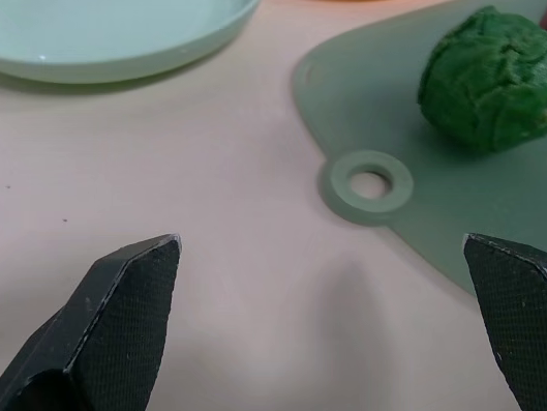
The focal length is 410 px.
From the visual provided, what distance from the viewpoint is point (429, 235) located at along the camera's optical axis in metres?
0.155

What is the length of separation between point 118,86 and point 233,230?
11.2 centimetres

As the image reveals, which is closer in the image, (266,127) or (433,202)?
(433,202)

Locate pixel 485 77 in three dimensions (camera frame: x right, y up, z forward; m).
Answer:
(0.079, 0.048, 0.150)

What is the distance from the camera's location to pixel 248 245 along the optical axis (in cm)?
15.5

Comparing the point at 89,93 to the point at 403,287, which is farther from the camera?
the point at 89,93

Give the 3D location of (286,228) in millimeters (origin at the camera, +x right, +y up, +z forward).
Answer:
(5, -9, 160)

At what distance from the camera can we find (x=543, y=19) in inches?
7.74

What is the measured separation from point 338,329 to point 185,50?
160 mm

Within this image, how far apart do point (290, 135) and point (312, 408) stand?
0.393ft

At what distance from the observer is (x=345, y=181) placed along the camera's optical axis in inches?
6.73

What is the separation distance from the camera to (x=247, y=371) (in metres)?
0.124

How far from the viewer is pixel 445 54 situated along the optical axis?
16.0 centimetres

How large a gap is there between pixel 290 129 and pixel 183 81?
0.067m

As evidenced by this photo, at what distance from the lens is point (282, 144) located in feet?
0.622

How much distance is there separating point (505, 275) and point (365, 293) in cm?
6.5

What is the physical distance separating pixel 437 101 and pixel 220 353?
12.7 centimetres

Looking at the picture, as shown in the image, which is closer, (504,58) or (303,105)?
(504,58)

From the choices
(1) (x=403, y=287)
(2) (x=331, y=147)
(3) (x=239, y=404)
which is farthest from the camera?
(2) (x=331, y=147)

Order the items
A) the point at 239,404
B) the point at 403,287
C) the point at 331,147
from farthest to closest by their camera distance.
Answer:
the point at 331,147 > the point at 403,287 > the point at 239,404

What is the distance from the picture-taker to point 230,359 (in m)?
0.126

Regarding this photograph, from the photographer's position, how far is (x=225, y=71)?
0.224 metres

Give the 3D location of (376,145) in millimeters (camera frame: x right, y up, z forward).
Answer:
(47, 27, 186)
